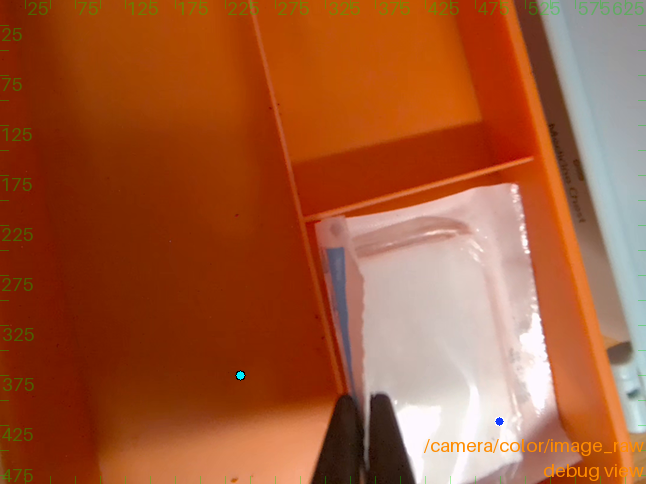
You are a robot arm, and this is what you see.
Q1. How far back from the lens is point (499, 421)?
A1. about 13.6 centimetres

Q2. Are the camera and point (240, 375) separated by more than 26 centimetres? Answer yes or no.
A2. no

